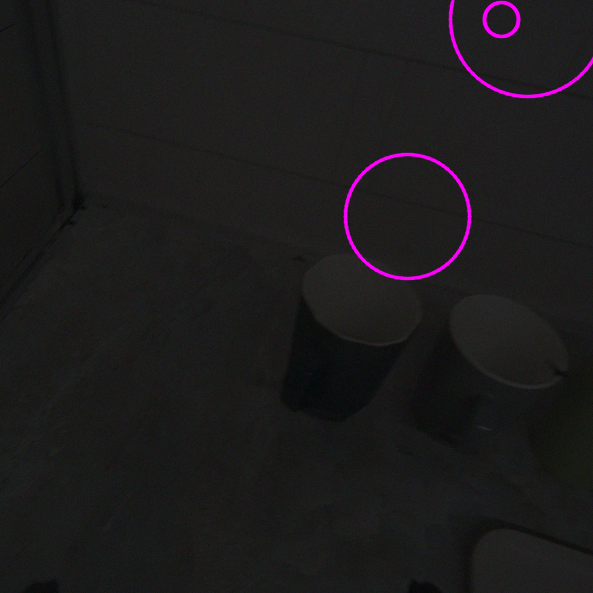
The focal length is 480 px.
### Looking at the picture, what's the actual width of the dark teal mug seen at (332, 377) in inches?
3.0

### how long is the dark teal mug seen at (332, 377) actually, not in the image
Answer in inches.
4.8

